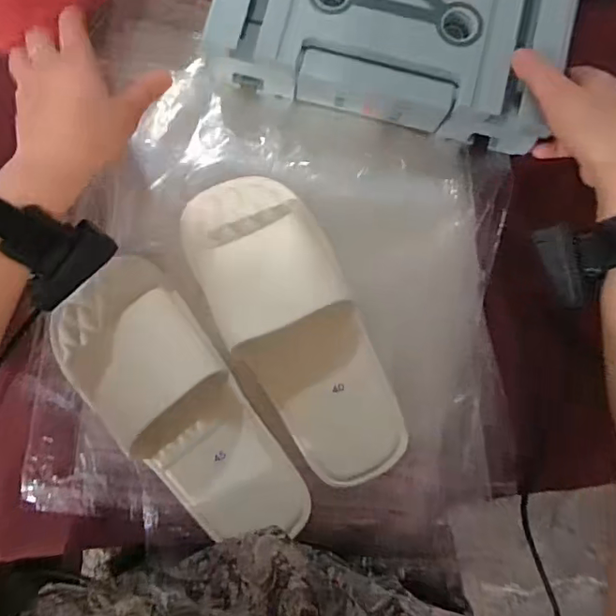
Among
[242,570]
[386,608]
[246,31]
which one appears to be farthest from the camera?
[246,31]

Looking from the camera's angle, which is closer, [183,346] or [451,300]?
[183,346]

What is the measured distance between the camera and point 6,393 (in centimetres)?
44.3

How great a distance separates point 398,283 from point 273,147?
0.536 ft

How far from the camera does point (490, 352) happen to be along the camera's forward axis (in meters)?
0.453

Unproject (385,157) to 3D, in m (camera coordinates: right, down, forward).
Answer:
(0.070, -0.135, 0.470)

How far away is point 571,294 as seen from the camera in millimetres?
421

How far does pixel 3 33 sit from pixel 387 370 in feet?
1.451

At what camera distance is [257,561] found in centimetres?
37.1

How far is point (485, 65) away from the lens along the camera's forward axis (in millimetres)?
430

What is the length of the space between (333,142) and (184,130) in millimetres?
135

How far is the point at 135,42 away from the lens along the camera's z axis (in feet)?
1.493

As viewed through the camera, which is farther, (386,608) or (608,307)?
(608,307)

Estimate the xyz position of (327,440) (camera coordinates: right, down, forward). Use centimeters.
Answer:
(1.6, 10.9, 43.7)

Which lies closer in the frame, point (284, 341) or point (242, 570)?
point (242, 570)

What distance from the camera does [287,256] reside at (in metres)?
0.411

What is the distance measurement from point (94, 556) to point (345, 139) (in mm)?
508

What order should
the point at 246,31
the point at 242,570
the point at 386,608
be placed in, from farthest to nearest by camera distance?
the point at 246,31 > the point at 242,570 > the point at 386,608

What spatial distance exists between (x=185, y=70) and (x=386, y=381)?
0.334 m

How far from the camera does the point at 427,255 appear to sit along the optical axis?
45.6cm

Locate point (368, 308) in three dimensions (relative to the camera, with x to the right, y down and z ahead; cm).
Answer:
(5.2, 0.0, 45.9)

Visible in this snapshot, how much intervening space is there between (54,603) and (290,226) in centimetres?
31.6

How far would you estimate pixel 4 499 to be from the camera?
0.437m
